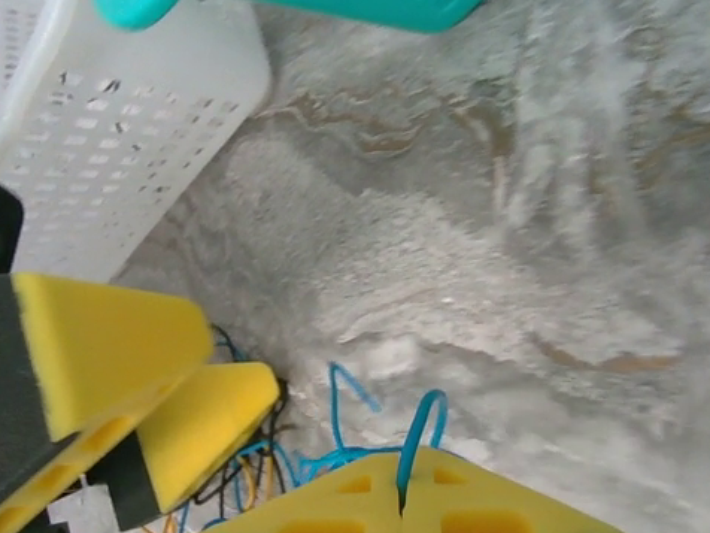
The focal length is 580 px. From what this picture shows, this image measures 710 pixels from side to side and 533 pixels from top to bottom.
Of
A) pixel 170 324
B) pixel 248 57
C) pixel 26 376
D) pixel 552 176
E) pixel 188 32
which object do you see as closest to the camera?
pixel 26 376

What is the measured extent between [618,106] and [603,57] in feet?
0.054

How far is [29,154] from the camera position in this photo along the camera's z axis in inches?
8.81

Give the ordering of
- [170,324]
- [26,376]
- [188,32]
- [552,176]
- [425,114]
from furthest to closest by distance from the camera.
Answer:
[188,32]
[425,114]
[552,176]
[170,324]
[26,376]

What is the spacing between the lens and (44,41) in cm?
18.3

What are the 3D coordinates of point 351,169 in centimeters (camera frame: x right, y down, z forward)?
(-0.1, -3.8, 23.0)

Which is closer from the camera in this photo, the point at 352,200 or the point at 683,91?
the point at 683,91

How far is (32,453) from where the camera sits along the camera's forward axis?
0.110m

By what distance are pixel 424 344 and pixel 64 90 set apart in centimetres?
15.0

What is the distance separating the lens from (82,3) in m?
0.180

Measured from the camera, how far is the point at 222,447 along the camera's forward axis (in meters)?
0.226

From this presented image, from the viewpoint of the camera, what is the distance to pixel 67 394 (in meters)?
0.113

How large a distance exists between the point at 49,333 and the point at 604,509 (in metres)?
0.134

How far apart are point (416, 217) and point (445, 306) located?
34mm

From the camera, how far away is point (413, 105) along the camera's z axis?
210 millimetres

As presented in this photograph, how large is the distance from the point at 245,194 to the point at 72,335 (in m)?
0.171

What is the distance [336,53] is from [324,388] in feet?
0.458

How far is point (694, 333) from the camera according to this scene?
0.133 meters

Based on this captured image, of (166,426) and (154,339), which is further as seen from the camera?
(166,426)

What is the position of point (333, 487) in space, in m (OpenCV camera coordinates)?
(-0.003, 0.030, 0.080)

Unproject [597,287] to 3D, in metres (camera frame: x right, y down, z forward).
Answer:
(0.065, 0.006, 0.152)

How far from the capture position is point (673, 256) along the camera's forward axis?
0.456 ft

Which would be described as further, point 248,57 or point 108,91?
point 248,57
